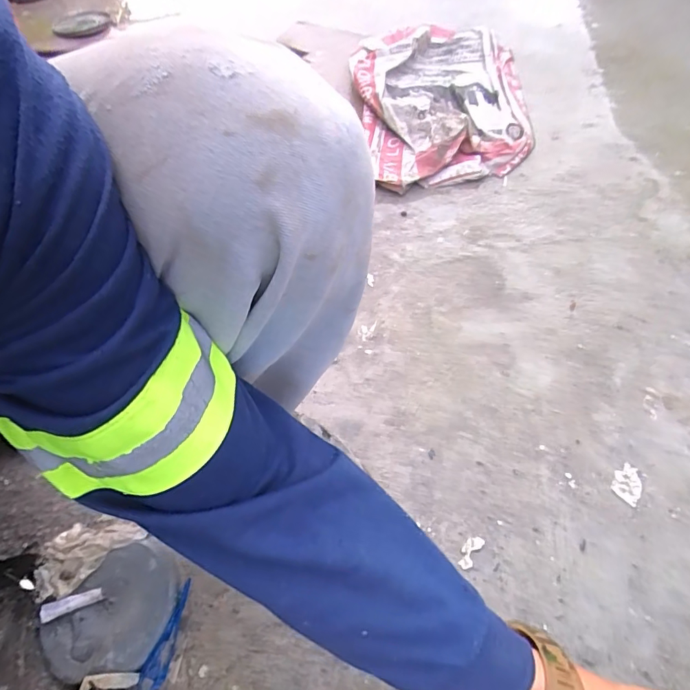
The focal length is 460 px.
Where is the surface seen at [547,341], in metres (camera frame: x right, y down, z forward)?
(0.301, -0.006, 0.684)

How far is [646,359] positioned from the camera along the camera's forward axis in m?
0.658

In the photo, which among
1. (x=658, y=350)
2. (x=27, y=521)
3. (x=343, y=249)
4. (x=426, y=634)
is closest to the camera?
(x=343, y=249)

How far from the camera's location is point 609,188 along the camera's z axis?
2.696 feet

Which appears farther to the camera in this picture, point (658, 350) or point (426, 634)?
point (658, 350)

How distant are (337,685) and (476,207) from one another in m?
0.737

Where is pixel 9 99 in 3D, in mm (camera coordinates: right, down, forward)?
(-97, -71, 133)

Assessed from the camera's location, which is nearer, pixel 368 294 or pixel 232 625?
pixel 232 625

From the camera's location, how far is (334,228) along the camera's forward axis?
0.641 feet

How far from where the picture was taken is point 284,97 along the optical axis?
168 millimetres

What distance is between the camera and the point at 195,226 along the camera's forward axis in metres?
0.171

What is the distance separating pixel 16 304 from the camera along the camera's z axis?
0.150 m

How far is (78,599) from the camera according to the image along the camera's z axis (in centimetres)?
52.0

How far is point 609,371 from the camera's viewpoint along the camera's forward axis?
653 mm

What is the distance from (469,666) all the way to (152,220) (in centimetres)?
28.6

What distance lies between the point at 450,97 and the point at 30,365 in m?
0.967

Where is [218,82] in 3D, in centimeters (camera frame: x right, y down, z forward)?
(-4.4, -9.1, 15.9)

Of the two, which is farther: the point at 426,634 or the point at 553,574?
the point at 553,574

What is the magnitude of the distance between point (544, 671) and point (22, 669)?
1.767ft

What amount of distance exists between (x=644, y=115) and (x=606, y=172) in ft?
0.616

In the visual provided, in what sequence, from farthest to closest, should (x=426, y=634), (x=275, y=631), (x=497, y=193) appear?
1. (x=497, y=193)
2. (x=275, y=631)
3. (x=426, y=634)

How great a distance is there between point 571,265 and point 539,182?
0.195 metres

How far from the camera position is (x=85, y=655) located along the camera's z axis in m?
0.490
